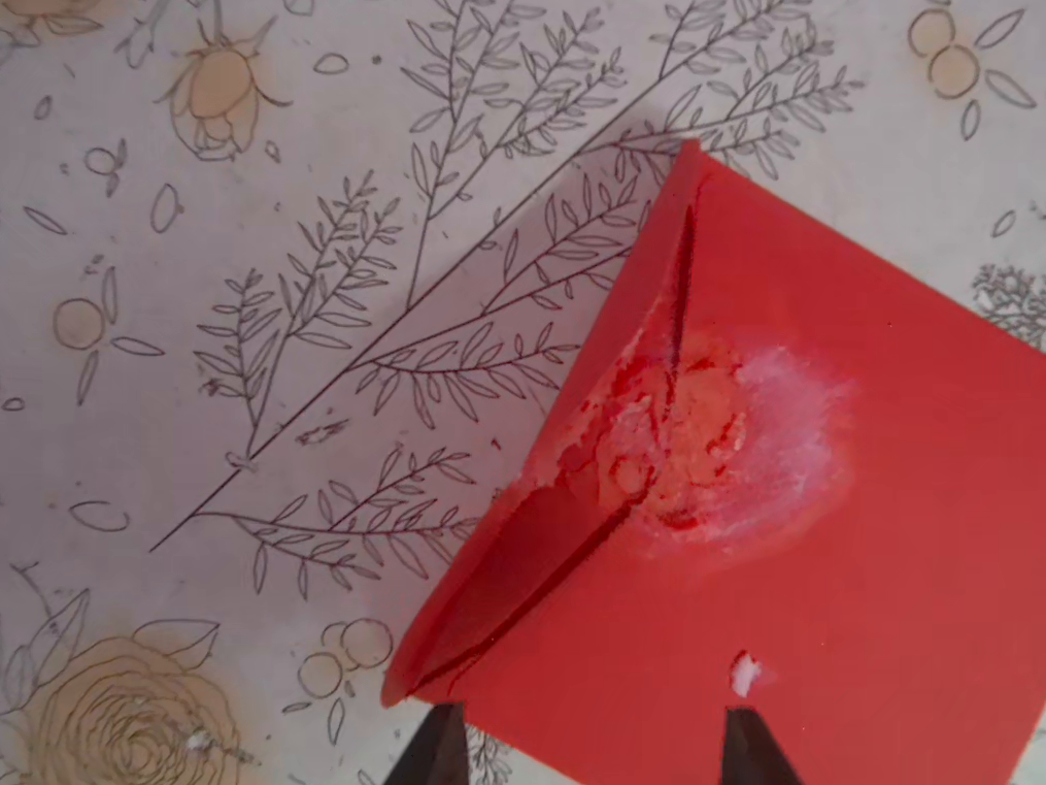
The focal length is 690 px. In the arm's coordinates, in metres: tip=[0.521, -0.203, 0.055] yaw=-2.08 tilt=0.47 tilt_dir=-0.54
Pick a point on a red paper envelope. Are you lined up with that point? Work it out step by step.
Red paper envelope: pixel (824, 482)
Where the gripper would land: (609, 632)
Gap right in the image ~ 0.040 m
Gap up in the image ~ 0.026 m
Image right, in the arm's axes = (cos(yaw), sin(yaw)) = (cos(-2.08), sin(-2.08)) = (-0.487, -0.873)
Image up, in the arm's axes = (-sin(yaw), cos(yaw)) = (0.873, -0.487)
Move = gap right * image right + gap up * image up = 0.040 * (-0.487, -0.873) + 0.026 * (0.873, -0.487) = (0.003, -0.048) m
New position = tip + move = (0.521, -0.203) + (0.003, -0.048) = (0.524, -0.251) m
Distance to move = sqrt(0.003**2 + (-0.048)**2) = 0.048 m
Lined up (within 0.02 m)? 0.048 >= 0.02, so no
